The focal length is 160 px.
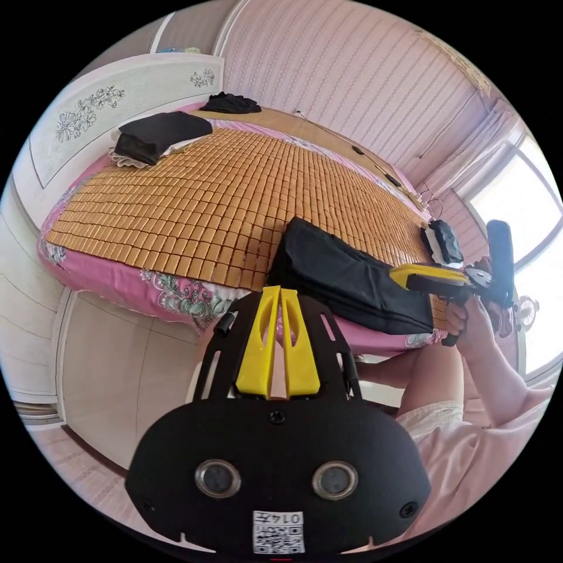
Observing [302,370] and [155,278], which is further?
[155,278]

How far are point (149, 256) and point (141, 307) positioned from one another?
0.129 metres

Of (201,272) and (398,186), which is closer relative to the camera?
(201,272)

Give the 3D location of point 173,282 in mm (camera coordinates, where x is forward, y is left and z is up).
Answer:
(282, 215, 10)

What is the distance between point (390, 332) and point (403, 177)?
2054 mm

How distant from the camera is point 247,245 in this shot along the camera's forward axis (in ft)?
1.183

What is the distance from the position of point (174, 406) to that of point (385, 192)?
5.504 ft

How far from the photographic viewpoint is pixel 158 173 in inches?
14.22

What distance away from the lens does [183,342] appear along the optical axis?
678 mm

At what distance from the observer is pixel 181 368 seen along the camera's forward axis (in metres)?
0.628

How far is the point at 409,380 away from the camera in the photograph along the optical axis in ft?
1.454

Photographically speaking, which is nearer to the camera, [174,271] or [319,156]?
[174,271]

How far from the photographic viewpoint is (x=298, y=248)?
1.114ft

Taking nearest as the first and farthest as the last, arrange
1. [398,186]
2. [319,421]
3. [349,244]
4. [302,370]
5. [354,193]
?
[319,421] < [302,370] < [349,244] < [354,193] < [398,186]

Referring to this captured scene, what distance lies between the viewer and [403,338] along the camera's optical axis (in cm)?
43.5

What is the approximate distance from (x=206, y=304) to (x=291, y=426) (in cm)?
30.4

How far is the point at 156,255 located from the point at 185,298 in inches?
4.49

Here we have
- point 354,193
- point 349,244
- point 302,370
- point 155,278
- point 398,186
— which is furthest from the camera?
point 398,186

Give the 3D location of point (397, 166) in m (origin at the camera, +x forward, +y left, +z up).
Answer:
(1.503, -1.508, 1.598)

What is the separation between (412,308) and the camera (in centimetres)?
44.9

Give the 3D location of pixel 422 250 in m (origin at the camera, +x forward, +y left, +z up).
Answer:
(0.704, -0.765, 0.206)

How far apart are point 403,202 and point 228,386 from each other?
1430 millimetres

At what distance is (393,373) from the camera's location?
1.762ft
